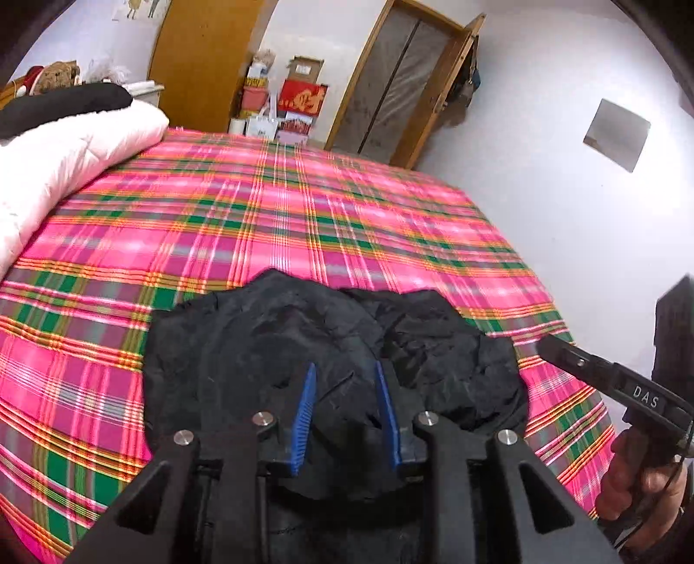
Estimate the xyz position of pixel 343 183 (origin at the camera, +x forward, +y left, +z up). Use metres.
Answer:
(0.790, -0.002, 0.358)

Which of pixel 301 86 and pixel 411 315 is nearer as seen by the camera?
pixel 411 315

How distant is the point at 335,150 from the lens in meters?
2.68

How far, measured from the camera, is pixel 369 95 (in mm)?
2260

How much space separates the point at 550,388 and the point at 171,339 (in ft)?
2.18

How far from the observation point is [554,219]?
109.6 cm

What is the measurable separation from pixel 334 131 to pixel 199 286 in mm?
2595

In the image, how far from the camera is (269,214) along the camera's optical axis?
0.54 meters

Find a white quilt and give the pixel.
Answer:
(65,160)

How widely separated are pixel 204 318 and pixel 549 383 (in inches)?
25.29

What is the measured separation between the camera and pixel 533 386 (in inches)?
16.43

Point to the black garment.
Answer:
(329, 347)

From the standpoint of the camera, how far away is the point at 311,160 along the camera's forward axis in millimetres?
866

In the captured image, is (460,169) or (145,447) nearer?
(145,447)

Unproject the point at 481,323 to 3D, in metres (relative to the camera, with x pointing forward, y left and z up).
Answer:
(0.508, -0.291, -0.056)

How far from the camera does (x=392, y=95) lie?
7.493 feet

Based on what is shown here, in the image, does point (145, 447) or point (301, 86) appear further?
point (301, 86)

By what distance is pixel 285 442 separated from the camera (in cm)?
6.8

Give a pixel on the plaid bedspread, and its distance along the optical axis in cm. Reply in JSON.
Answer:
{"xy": [303, 208], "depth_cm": 60.1}

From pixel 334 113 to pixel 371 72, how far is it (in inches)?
27.07
